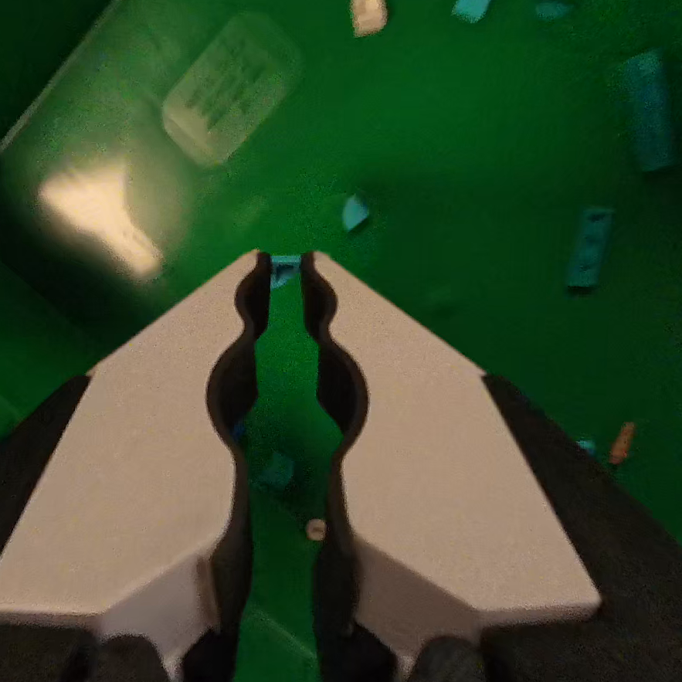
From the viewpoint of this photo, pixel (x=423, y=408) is 3.6 in away.
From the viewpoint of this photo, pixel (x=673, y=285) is 8.0 in away.
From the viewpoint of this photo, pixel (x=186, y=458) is 3.2 in away.
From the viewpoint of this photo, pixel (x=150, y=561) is 2.7 in away.
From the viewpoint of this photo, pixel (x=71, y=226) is 7.5 in away.
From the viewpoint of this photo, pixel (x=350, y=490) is 3.0 in away.
